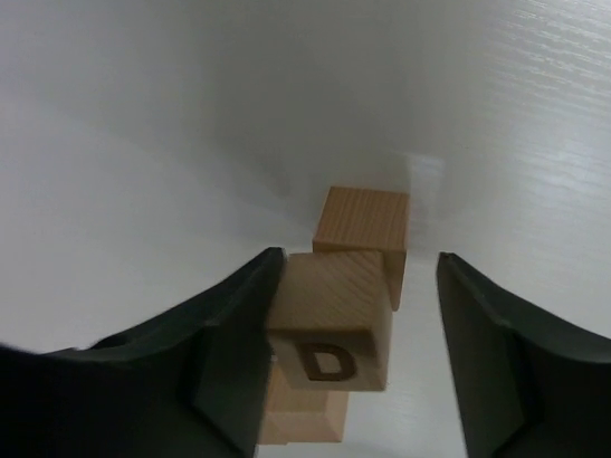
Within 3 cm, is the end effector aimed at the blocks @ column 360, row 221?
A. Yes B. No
A.
